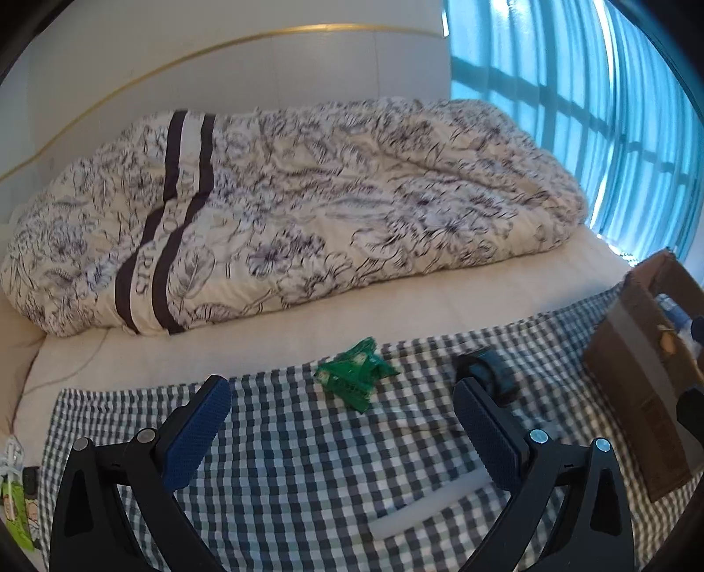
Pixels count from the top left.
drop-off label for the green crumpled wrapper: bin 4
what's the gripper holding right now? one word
nothing

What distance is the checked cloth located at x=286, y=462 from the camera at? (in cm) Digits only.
23

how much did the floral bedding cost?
i can't tell the price of the bedding from a photo.

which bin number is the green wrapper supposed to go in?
bin 4

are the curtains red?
no, the curtains are blue.

